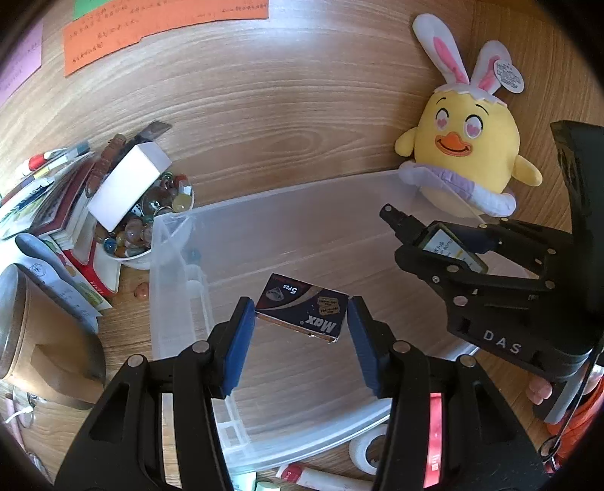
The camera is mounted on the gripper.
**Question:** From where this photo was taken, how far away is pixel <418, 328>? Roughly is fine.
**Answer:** I'd say 17 cm.

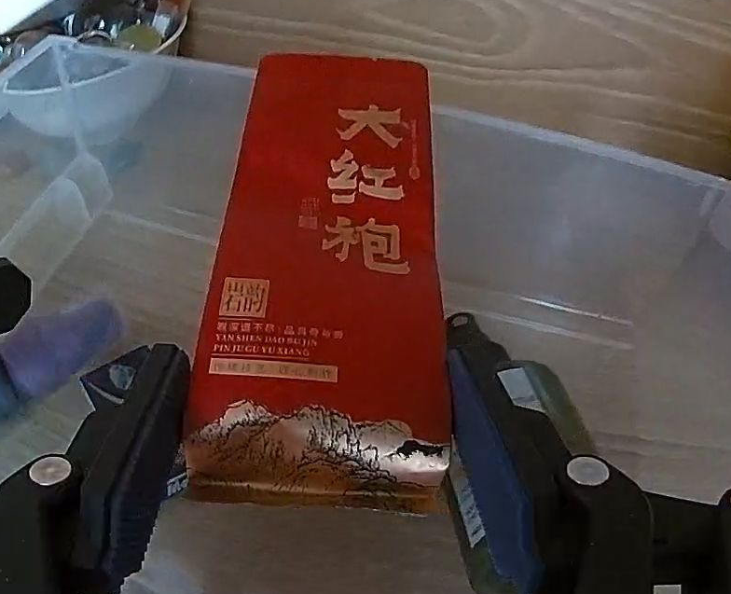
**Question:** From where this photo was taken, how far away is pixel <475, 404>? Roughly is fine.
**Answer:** I'd say 10 cm.

